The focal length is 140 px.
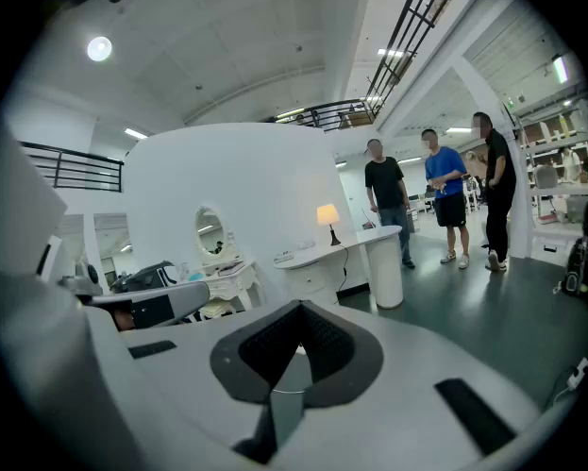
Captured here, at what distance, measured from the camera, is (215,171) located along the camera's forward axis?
5.420 feet

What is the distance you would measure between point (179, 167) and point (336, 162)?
3.552 metres

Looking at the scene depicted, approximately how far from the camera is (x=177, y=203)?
1753 mm

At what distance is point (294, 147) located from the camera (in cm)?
151.2

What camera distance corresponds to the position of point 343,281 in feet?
5.345

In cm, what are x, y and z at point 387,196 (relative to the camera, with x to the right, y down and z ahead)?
(123.2, -51.0, 163.7)

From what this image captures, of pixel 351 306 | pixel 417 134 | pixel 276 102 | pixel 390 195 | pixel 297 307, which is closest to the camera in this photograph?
pixel 297 307

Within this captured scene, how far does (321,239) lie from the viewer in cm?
159.5

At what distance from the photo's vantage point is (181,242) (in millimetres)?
1795

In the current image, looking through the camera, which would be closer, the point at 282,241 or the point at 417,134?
the point at 282,241

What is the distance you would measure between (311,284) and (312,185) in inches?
41.50

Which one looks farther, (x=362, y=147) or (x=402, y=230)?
(x=362, y=147)

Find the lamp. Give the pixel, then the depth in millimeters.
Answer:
[327,218], 1184 millimeters

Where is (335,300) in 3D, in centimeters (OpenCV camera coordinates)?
(39.6, 63.1, 127.7)

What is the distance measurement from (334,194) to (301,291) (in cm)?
107.1

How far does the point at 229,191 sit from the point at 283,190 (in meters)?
0.692

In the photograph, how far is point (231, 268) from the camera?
132.8cm

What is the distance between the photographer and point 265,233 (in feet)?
5.496
